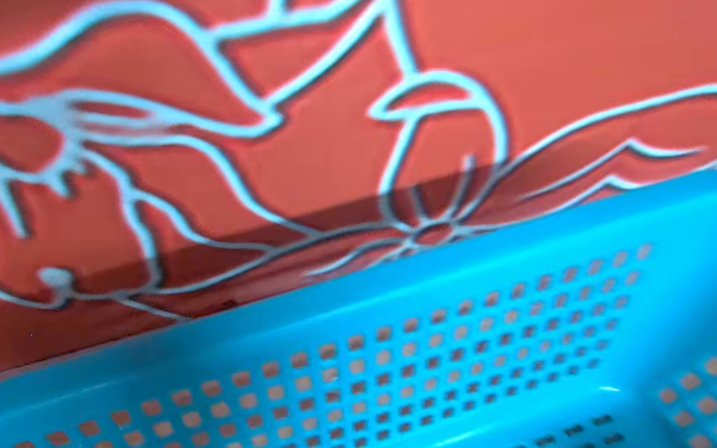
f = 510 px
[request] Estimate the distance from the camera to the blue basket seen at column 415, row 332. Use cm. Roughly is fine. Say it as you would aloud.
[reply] Nineteen centimetres.
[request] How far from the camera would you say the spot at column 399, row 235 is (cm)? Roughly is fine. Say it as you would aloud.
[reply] Thirty-one centimetres.
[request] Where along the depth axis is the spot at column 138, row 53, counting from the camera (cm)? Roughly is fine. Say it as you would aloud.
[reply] Eighteen centimetres.
